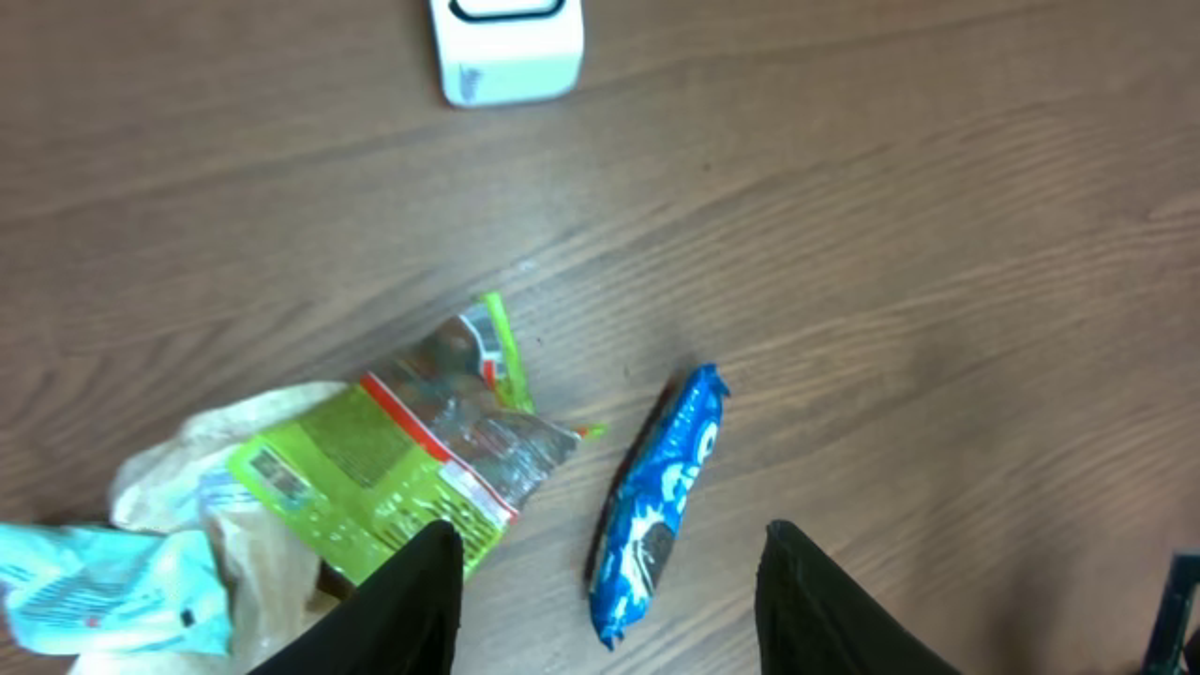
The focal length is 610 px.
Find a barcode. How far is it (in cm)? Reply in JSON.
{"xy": [276, 475], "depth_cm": 33.3}
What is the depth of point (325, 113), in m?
0.395
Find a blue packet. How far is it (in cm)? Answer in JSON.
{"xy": [647, 503], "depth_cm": 39.0}
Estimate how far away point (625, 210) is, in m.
0.437
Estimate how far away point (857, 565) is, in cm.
46.5
